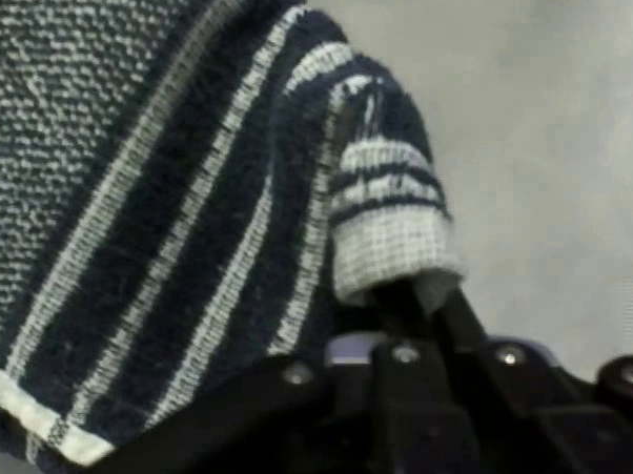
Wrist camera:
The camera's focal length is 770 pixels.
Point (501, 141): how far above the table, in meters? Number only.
0.000
